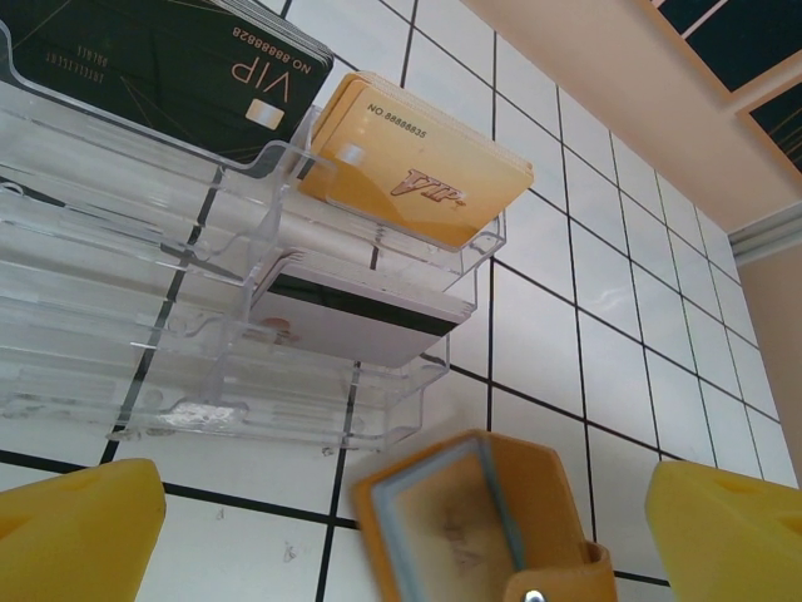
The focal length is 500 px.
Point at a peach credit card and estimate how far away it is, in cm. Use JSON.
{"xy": [416, 169], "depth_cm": 19.7}
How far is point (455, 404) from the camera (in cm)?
30.1
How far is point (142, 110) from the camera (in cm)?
15.9
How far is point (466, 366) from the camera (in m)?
0.318
